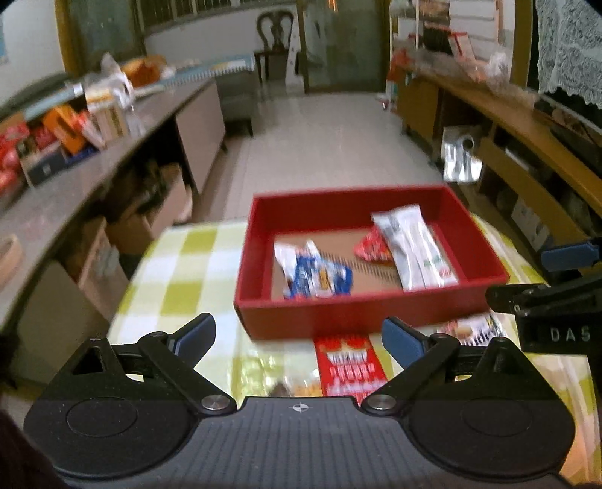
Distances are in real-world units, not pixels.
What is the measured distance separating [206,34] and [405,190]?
3.55 m

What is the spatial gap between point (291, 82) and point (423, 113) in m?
1.84

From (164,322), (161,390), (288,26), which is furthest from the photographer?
(288,26)

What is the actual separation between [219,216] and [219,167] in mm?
395

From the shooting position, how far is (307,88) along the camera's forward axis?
2.09 meters

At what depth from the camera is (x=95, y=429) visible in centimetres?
4.0

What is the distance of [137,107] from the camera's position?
2.613 feet

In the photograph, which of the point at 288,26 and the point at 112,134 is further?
the point at 288,26

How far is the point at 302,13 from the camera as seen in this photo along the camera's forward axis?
1728mm

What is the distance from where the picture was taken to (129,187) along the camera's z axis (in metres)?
0.62

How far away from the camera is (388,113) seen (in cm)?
163.4

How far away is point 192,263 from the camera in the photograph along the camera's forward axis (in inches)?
15.41

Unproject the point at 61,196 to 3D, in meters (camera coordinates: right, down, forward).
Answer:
(-0.397, -0.097, 0.334)

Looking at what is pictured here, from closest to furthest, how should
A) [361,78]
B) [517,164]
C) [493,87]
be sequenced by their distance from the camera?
[517,164], [493,87], [361,78]

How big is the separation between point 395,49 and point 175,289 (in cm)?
185.4

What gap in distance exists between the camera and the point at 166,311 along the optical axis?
1.092 feet

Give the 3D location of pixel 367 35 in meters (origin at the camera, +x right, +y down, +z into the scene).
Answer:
(0.554, -1.826, 1.771)

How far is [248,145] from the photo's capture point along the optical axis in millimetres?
1343

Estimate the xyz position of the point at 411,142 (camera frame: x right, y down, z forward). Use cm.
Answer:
(56.0, -56.9, 126.6)

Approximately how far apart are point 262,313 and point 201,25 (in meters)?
3.69

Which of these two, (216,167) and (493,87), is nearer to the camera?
(493,87)

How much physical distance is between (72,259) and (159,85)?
3.927 ft
